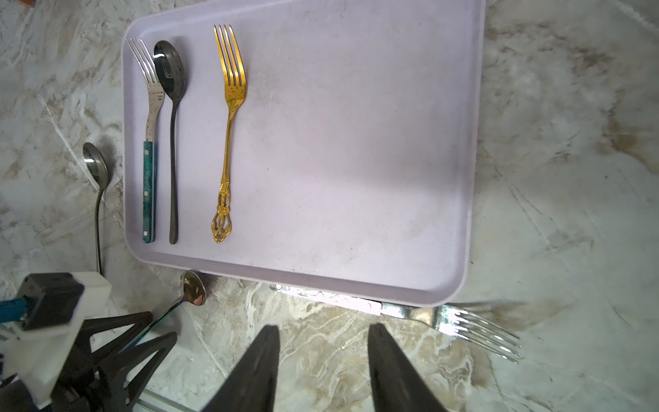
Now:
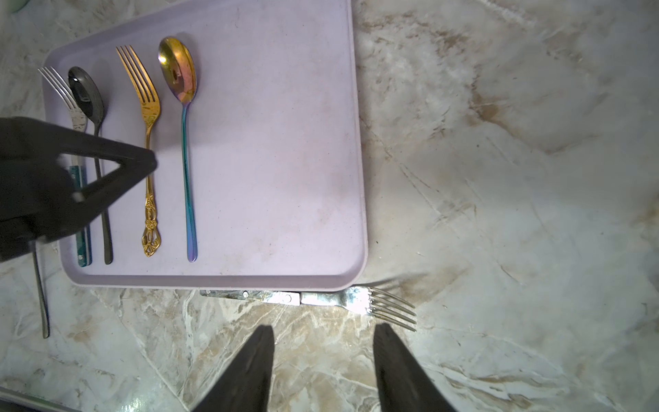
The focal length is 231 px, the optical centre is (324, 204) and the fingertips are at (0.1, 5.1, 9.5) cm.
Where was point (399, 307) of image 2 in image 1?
[490, 332]
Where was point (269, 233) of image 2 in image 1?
[351, 237]
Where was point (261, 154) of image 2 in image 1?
[352, 154]
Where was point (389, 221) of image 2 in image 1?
[488, 243]
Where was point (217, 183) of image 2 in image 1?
[300, 178]
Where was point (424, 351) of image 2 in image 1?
[510, 381]
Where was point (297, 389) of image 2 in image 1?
[361, 396]
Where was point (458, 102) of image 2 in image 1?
[590, 127]
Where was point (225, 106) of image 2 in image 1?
[318, 100]
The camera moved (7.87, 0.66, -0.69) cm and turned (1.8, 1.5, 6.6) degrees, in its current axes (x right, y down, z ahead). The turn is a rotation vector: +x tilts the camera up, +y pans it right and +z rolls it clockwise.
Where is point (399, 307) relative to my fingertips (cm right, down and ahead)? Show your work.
Match in image 1: (490, 332)
Lens distortion: small
Corrected for the turn = (490, 332) rotated by (-1.8, -1.5, -6.6) degrees = (498, 319)
Parallax in x = 498 - 399 = 99 px
Pixels from centre = 498 - 324 = 174 px
Depth = (focal length · move right - pixels from centre · move ahead) / parallax = (231 · 7.87 - 174 · (-0.69)) / 99 = (1817.97 - (-120.06)) / 99 = 1938.03 / 99 = 19.6 cm
Right of the camera ≈ 6.4 cm
Down from the camera ≈ 8.2 cm
From the fingertips = (right, down, depth) - fingertips = (6.4, 8.2, 19.6) - (0.1, 5.1, 9.5) = (6.3, 3.1, 10.1) cm
Is that point where the fingertips would close? no
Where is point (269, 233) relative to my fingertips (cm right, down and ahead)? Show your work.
Match in image 1: (351, 237)
Lens distortion: small
Corrected for the turn = (351, 237) rotated by (-1.8, -1.5, -6.6) degrees = (349, 241)
Parallax in x = 349 - 269 = 80 px
Pixels from centre = 349 - 324 = 25 px
Depth = (focal length · move right - pixels from centre · move ahead) / parallax = (231 · 7.87 - 25 · (-0.69)) / 80 = (1817.97 - (-17.25)) / 80 = 1835.22 / 80 = 22.9 cm
Right of the camera ≈ -5.5 cm
Down from the camera ≈ 2.7 cm
From the fingertips = (right, down, depth) - fingertips = (-5.5, 2.7, 22.9) - (0.1, 5.1, 9.5) = (-5.6, -2.4, 13.4) cm
Is that point where the fingertips would close? no
